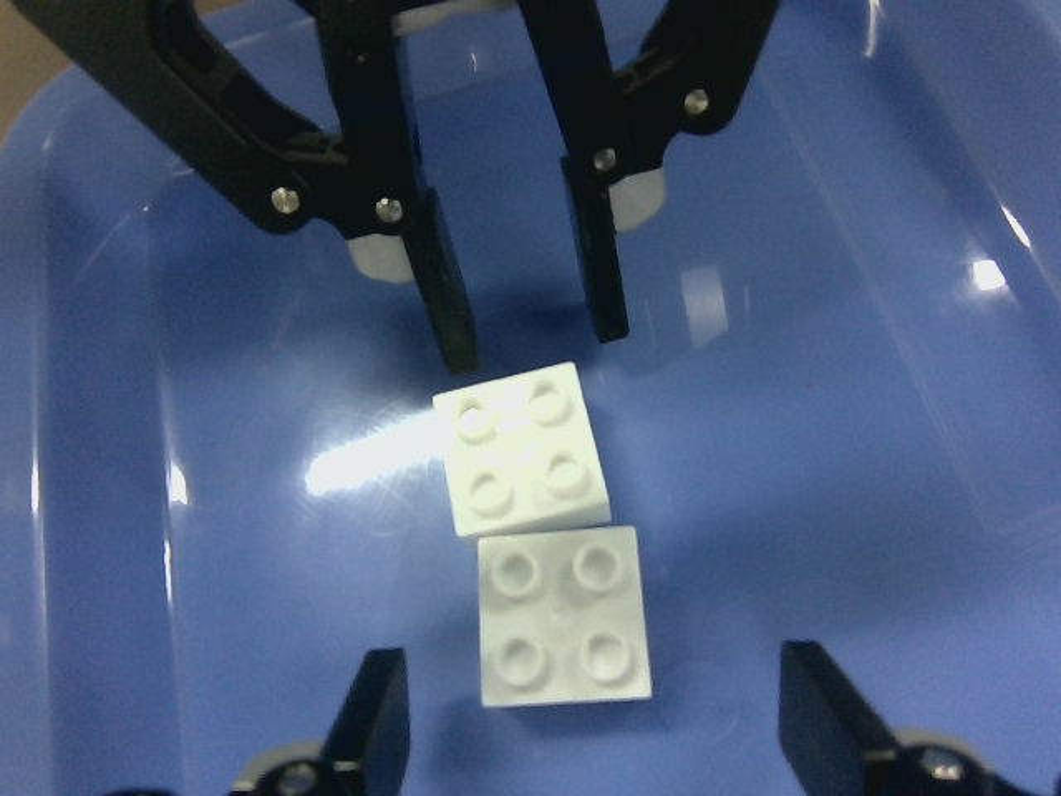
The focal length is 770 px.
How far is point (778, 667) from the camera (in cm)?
15.7
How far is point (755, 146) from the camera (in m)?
0.20
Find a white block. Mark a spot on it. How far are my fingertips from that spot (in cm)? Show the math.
Where the fingertips would meet: pixel (590, 675), depth: about 16.0 cm
White block: pixel (521, 451), depth: about 15.6 cm
Forward = object depth - fingertip depth = 15.6 - 16.0 = -0.4 cm
Right of the fingertips: about -1.4 cm
Down from the fingertips: about -4.7 cm
Straight-line distance = sqrt(forward^2 + right^2 + down^2) = sqrt((-0.4)^2 + (-1.4)^2 + (-4.7)^2) = 4.9 cm
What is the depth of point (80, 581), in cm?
15.9
